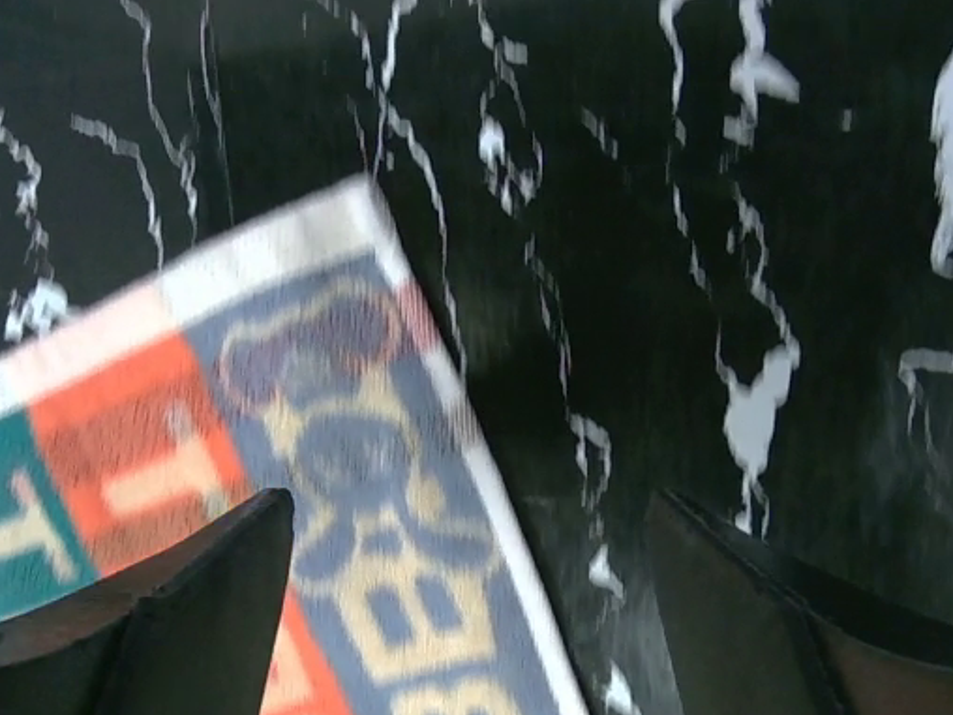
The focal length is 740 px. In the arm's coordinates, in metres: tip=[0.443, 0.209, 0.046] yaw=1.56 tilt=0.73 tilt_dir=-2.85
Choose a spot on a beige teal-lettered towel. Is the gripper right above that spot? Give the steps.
Beige teal-lettered towel: pixel (278, 359)
Where the gripper would land: (505, 468)
Gap right in the image ≈ -0.059 m
Gap up in the image ≈ 0.026 m
Image right, in the arm's axes = (cos(yaw), sin(yaw)) = (cos(1.56), sin(1.56)) = (0.011, 1.000)
Image up, in the arm's axes = (-sin(yaw), cos(yaw)) = (-1.000, 0.011)
Move = gap right × image right + gap up × image up = -0.059 × (0.011, 1.000) + 0.026 × (-1.000, 0.011) = (-0.027, -0.059) m
Target = tip + move = (0.443, 0.209) + (-0.027, -0.059) = (0.416, 0.150) m
Distance to move = √((-0.027)² + (-0.059)²) = 0.065 m
Lined up (within 0.02 m)? 0.065 ≥ 0.02, so no
